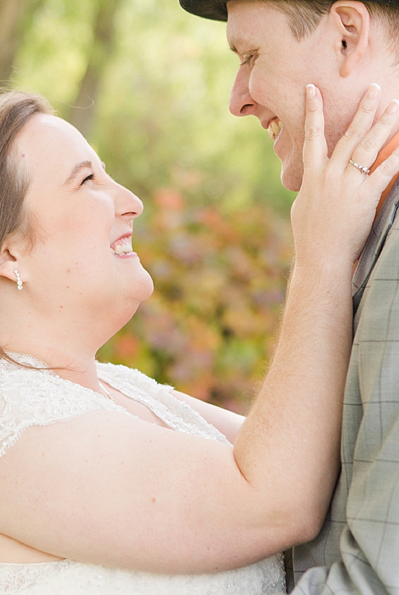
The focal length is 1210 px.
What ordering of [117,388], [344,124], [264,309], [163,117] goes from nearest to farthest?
[344,124]
[117,388]
[264,309]
[163,117]

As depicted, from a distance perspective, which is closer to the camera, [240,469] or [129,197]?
[240,469]

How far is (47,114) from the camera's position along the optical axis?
261 cm

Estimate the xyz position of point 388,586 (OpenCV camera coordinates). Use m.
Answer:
(0.27, 0.42, 1.73)

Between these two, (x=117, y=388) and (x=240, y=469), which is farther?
(x=117, y=388)

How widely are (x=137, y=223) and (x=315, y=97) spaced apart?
4.74m

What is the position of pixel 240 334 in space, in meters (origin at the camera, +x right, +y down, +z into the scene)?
(0.22, 0.20, 6.48)

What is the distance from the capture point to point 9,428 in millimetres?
2125

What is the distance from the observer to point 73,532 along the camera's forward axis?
2.07 m

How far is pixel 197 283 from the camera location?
21.2 ft

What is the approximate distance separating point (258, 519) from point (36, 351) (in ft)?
2.13

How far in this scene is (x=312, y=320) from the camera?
202cm

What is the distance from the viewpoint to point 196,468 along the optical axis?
6.79 ft

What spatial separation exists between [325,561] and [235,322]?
14.5 feet

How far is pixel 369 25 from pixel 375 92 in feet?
0.43

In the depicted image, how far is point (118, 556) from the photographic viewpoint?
6.80ft

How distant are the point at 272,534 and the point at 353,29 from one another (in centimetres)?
90

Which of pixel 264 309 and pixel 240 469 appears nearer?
pixel 240 469

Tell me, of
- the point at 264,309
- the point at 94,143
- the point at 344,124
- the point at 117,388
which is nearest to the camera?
the point at 344,124

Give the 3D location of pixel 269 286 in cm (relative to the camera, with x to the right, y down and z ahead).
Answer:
(39, -6, 665)

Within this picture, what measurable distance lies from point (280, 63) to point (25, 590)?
1.06 metres

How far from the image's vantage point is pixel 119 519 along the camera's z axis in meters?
2.05

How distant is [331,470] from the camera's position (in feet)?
6.58
